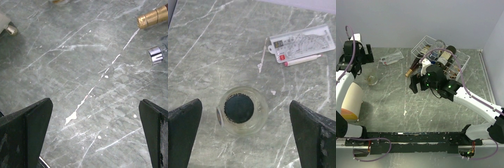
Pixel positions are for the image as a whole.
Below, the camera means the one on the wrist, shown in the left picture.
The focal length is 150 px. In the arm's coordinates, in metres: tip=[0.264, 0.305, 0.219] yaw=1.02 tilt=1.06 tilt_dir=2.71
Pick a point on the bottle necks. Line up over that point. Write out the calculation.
Bottle necks: pixel (157, 54)
Going straight down, the gripper lands at: (117, 107)
Error right in the image ≈ 0.084 m
Error up in the image ≈ 0.097 m
Image right, in the arm's axes = (cos(yaw), sin(yaw)) = (cos(1.02), sin(1.02)) = (0.523, 0.852)
Image up, in the arm's axes = (-sin(yaw), cos(yaw)) = (-0.852, 0.523)
Move = error right × image right + error up × image up = 0.084 × (0.523, 0.852) + 0.097 × (-0.852, 0.523) = (-0.039, 0.122) m
Goal = tip + move = (0.264, 0.305) + (-0.039, 0.122) = (0.225, 0.427) m
Length of the move = √((-0.039)² + 0.122²) = 0.128 m
Lined up before moving (within 0.02 m)? 0.128 ≥ 0.02, so no
